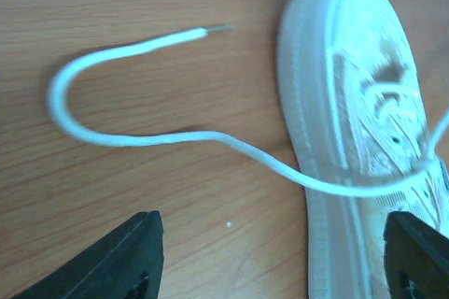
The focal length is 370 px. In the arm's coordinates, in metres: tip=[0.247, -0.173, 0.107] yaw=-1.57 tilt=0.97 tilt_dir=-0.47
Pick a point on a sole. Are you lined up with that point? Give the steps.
Sole: pixel (341, 297)
Going straight down, the gripper lands at: (163, 242)
Gap right in the picture ≈ 0.085 m
Gap up in the picture ≈ -0.025 m
Picture right, in the arm's axes = (cos(yaw), sin(yaw)) = (cos(-1.57), sin(-1.57)) = (0.001, -1.000)
Picture up, in the arm's axes = (-sin(yaw), cos(yaw)) = (1.000, 0.001)
Move = gap right × picture right + gap up × picture up = 0.085 × (0.001, -1.000) + (-0.025) × (1.000, 0.001) = (-0.025, -0.085) m
Target = tip + move = (0.247, -0.173) + (-0.025, -0.085) = (0.222, -0.258) m
Length of the move = √((-0.025)² + (-0.085)²) = 0.089 m
Lined up (within 0.02 m)? 0.089 ≥ 0.02, so no
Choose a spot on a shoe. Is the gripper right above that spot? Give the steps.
Shoe: pixel (363, 143)
Going straight down, the gripper lands at: (163, 242)
Gap right in the picture ≈ 0.082 m
Gap up in the picture ≈ 0.048 m
Picture right, in the arm's axes = (cos(yaw), sin(yaw)) = (cos(-1.57), sin(-1.57)) = (0.001, -1.000)
Picture up, in the arm's axes = (-sin(yaw), cos(yaw)) = (1.000, 0.001)
Move = gap right × picture right + gap up × picture up = 0.082 × (0.001, -1.000) + 0.048 × (1.000, 0.001) = (0.048, -0.082) m
Target = tip + move = (0.247, -0.173) + (0.048, -0.082) = (0.295, -0.255) m
Length of the move = √(0.048² + (-0.082)²) = 0.095 m
Lined up (within 0.02 m)? 0.095 ≥ 0.02, so no
